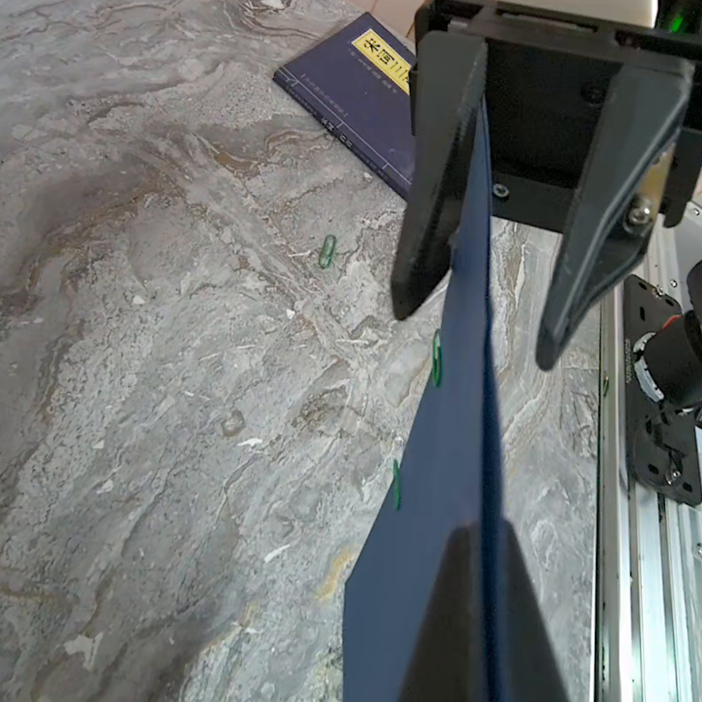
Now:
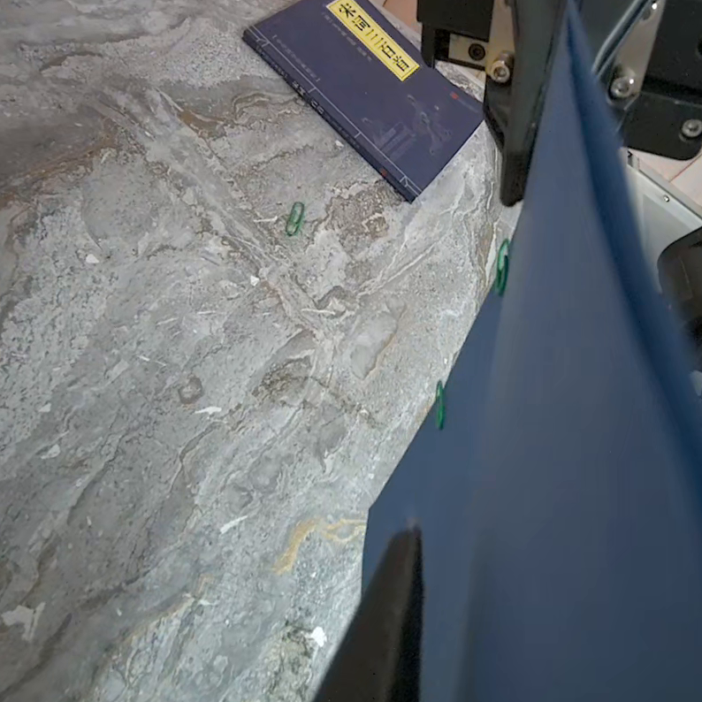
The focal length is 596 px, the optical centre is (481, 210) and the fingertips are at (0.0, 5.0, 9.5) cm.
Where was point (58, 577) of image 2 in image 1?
[115, 607]
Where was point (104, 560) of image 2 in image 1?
[157, 591]
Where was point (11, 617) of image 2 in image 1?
[72, 646]
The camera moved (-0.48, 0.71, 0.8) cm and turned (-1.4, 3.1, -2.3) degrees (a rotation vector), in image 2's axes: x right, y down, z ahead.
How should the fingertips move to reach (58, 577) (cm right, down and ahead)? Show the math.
Same point in image 1: (115, 607)
Lens distortion: small
With the camera's turn undone = (115, 607) rotated by (1.4, -3.1, 2.3) degrees = (59, 584)
Shift in y = 584 - 577 = 7 px, too small to triangulate
Depth by eye: about 24.4 cm
Right of the camera: about -17.3 cm
Down from the camera: about 14.1 cm
From the fingertips = (right, down, depth) - fingertips = (-17.3, 14.1, 24.4) - (0.0, 5.0, 9.5) = (-17.3, 9.1, 14.9) cm
If I closed now, would that point be between the fingertips? no
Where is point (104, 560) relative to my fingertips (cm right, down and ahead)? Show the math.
Same point in image 1: (157, 591)
Lens distortion: small
With the camera's turn undone = (157, 591) rotated by (1.4, -3.1, 2.3) degrees = (104, 569)
Shift in y = 569 - 560 = 9 px, too small to triangulate
Depth by eye: about 25.4 cm
Right of the camera: about -16.1 cm
Down from the camera: about 14.0 cm
From the fingertips = (right, down, depth) - fingertips = (-16.1, 14.0, 25.4) - (0.0, 5.0, 9.5) = (-16.1, 9.0, 15.9) cm
If I closed now, would that point be between the fingertips? no
